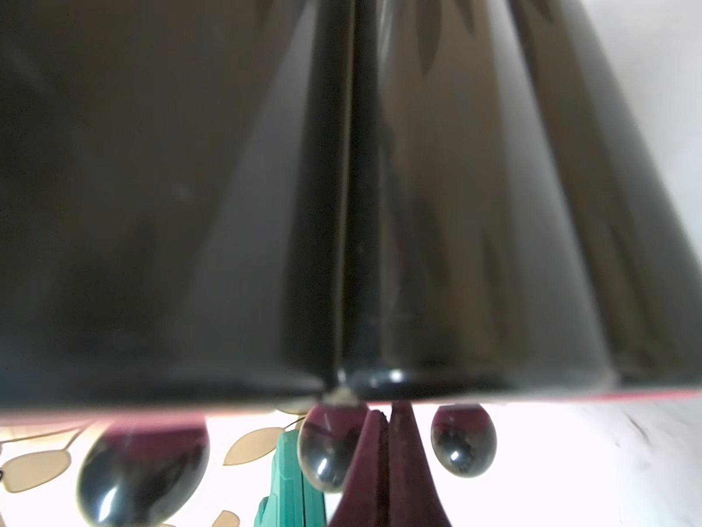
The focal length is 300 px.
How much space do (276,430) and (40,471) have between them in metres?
0.281

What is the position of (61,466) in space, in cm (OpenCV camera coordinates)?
(-36.7, 24.2, 42.9)

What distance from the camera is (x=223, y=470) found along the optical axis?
0.510 metres

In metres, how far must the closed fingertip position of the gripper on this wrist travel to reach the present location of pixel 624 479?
0.093

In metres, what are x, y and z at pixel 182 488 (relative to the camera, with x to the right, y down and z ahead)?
(-0.044, 0.056, 0.086)

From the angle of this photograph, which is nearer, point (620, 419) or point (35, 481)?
point (620, 419)

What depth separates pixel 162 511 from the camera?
0.275 feet

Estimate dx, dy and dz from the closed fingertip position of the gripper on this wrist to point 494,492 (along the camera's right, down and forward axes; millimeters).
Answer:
(65, 64, 54)

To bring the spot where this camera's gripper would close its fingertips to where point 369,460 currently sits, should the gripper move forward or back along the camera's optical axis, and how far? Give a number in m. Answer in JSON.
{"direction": "back", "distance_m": 0.025}

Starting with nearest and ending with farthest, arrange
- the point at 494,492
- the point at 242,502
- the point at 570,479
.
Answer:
the point at 570,479 < the point at 494,492 < the point at 242,502

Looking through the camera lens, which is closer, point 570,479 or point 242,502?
point 570,479

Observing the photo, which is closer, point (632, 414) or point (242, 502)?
point (632, 414)

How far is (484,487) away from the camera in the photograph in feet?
0.512

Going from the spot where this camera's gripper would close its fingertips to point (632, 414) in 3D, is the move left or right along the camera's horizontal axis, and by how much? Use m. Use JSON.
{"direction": "right", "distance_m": 0.092}

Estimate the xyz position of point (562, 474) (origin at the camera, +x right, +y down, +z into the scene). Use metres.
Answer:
(0.092, 0.085, 0.119)

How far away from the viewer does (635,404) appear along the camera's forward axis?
97mm

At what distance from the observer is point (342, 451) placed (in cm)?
9.8

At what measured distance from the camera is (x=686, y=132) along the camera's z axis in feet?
0.289

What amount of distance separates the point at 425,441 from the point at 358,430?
5.1cm

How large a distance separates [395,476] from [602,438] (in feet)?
0.331

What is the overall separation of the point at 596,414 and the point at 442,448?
63 mm

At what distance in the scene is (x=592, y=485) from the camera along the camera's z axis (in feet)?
0.353

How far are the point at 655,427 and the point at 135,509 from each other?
15.8cm

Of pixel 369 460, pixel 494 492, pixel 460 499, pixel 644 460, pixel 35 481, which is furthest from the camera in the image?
pixel 35 481

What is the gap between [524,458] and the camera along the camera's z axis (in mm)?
136

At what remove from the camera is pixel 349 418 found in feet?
0.331

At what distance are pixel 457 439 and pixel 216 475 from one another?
539mm
